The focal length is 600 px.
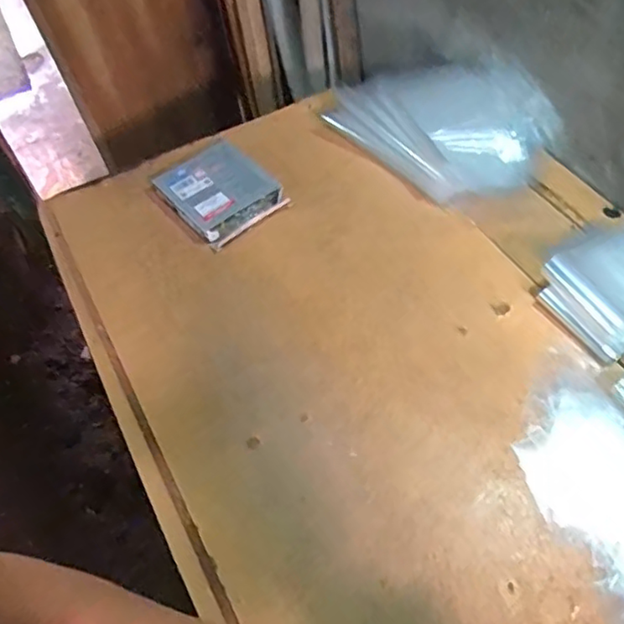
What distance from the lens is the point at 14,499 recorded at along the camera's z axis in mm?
1577

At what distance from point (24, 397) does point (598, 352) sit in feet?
5.115

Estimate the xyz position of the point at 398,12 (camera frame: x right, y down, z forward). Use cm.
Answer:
(16.1, -55.7, 111.7)

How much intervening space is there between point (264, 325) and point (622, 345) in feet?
1.390

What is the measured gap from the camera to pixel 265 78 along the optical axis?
66.98 inches

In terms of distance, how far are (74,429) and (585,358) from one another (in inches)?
53.33

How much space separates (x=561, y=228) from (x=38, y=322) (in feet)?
5.183

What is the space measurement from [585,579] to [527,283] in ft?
1.186

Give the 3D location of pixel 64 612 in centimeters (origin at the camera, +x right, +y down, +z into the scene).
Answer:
(-15.0, 18.2, 36.5)

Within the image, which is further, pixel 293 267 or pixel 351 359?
pixel 293 267

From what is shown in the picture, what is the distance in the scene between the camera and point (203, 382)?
0.697 metres

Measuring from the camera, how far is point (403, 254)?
0.824 m

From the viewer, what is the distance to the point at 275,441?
657mm

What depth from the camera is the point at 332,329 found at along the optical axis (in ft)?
2.417

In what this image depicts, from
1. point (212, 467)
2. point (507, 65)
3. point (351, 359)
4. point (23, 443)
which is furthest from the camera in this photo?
point (23, 443)

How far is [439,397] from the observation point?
68.1cm

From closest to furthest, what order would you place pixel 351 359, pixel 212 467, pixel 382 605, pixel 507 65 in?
pixel 382 605, pixel 212 467, pixel 351 359, pixel 507 65

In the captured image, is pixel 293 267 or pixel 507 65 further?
pixel 507 65

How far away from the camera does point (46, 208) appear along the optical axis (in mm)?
886

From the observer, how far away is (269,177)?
0.870m

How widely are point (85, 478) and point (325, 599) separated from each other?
1193 mm

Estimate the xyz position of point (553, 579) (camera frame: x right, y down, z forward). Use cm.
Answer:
(23.0, 25.5, 57.3)

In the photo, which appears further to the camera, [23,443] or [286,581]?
[23,443]
